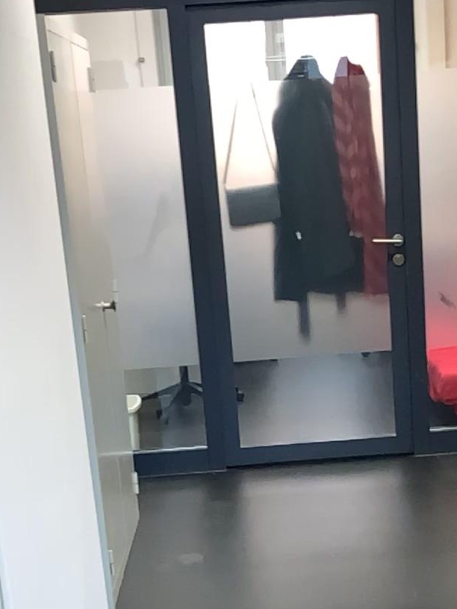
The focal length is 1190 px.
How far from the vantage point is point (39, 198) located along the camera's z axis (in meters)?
3.28

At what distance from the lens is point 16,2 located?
3129 mm

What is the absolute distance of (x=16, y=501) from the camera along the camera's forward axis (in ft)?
8.84

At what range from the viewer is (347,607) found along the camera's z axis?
3.80 metres

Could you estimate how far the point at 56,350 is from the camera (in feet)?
11.3

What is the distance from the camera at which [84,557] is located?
144 inches
